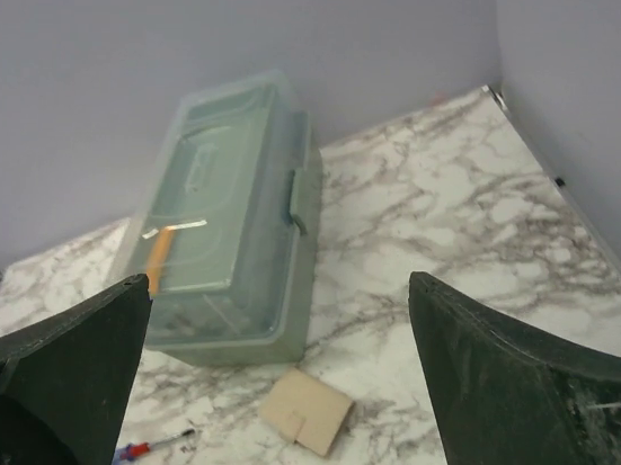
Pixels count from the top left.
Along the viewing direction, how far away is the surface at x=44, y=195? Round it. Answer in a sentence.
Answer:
The surface at x=44, y=195 is at a depth of 88 cm.
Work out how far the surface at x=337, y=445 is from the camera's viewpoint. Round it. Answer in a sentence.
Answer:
The camera sees the surface at x=337, y=445 at a depth of 53 cm.
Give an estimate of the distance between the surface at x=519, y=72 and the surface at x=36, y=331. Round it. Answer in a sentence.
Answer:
Between the surface at x=519, y=72 and the surface at x=36, y=331, the distance is 79 cm.
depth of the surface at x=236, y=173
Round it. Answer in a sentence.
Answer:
In this image, the depth of the surface at x=236, y=173 is roughly 58 cm.
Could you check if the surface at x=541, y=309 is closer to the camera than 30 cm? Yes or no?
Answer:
No.
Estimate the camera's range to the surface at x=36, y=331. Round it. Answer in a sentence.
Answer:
The z-distance from the camera to the surface at x=36, y=331 is 9 cm.
